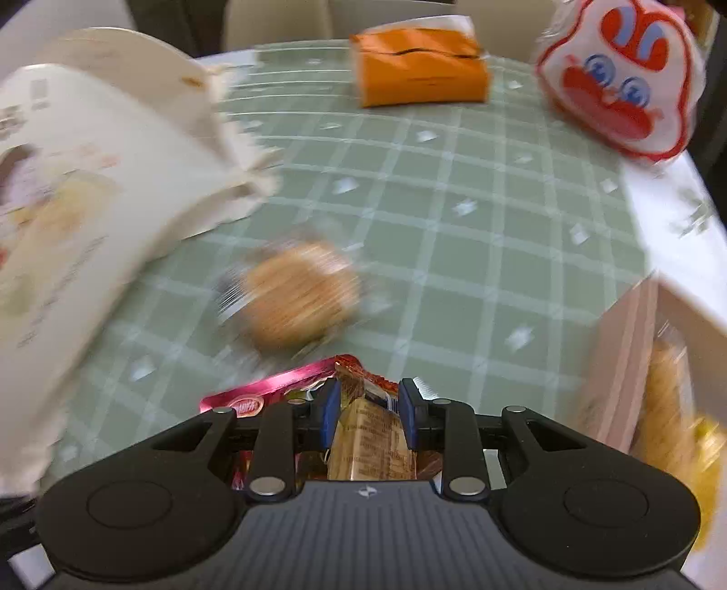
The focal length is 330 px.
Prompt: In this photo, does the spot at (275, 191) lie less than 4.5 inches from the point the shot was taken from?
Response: No.

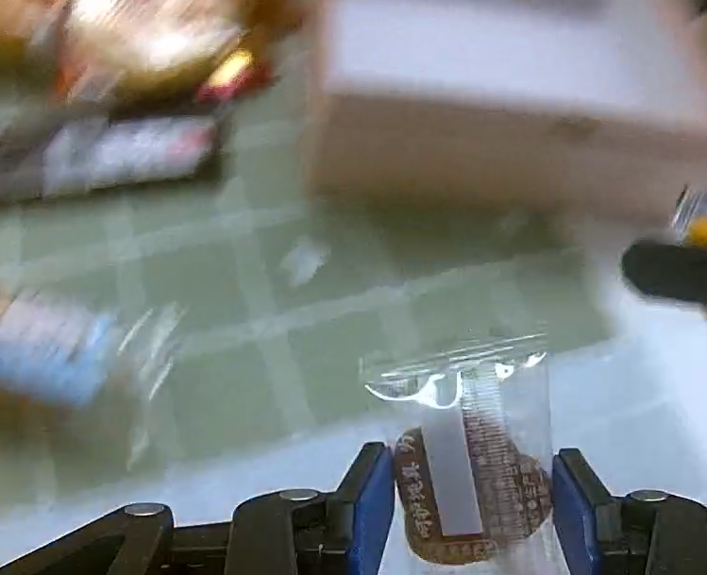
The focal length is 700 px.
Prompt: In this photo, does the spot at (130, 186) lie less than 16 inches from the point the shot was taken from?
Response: Yes.

